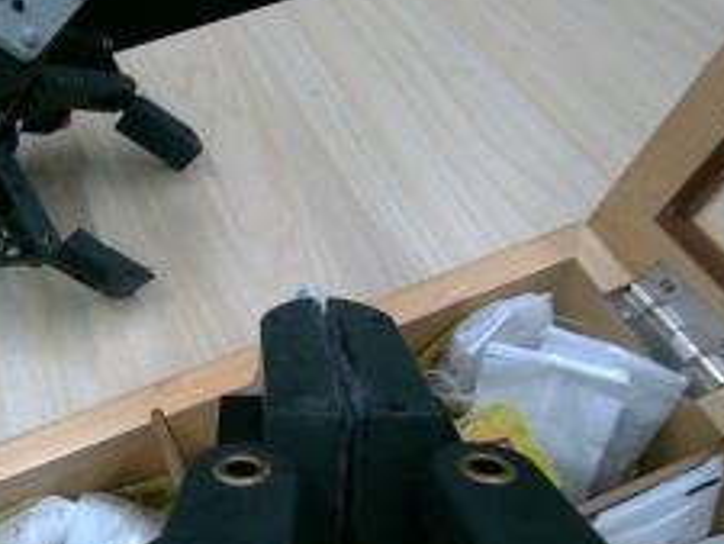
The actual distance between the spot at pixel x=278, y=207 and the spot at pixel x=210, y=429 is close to 15 centimetres.
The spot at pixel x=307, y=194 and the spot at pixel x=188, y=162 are 6 centimetres apart.
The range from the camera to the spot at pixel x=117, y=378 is 28 centimetres.
